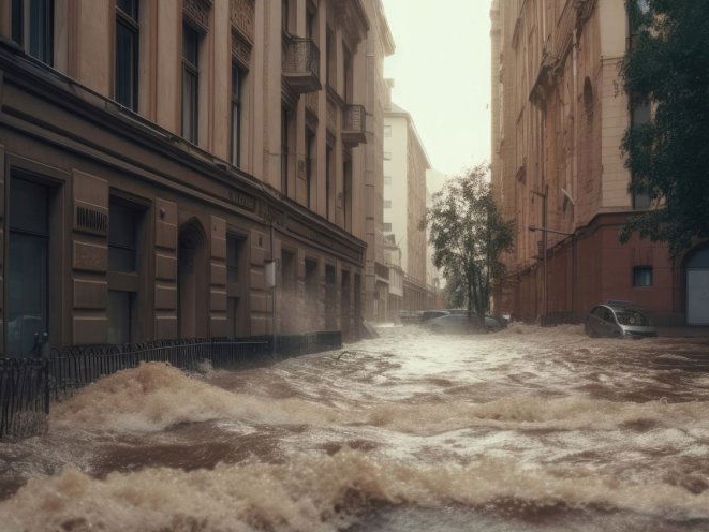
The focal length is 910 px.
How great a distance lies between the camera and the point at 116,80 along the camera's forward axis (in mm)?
15385

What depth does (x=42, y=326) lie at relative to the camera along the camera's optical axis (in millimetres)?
12772

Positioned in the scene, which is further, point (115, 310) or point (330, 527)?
point (115, 310)

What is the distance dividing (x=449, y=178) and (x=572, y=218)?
37.0 feet

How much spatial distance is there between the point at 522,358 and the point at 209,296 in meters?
10.3

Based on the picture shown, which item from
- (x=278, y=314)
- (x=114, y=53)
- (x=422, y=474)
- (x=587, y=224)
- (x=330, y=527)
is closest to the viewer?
(x=330, y=527)

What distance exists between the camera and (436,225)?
198ft

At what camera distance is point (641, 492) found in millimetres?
6602

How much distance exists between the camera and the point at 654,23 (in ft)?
89.0

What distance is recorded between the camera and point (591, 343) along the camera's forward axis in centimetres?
3175

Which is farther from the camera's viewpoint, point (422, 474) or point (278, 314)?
point (278, 314)

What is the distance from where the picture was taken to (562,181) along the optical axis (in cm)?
5599

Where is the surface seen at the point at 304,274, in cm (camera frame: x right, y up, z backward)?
(-161, -26, -2916)

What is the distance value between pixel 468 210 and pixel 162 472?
2149 inches

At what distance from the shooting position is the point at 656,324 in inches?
1560

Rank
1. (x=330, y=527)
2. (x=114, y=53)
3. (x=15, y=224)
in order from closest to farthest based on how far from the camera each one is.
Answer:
(x=330, y=527) → (x=15, y=224) → (x=114, y=53)

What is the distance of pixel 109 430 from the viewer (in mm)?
9324

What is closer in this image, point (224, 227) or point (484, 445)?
point (484, 445)

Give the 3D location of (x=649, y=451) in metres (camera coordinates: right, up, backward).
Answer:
(2.77, -1.74, -8.60)

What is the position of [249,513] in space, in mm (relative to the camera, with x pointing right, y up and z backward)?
(-664, -1560, -5759)

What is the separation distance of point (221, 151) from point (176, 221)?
11.7ft

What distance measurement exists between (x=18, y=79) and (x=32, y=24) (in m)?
1.67

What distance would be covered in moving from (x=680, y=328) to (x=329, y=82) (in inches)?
730
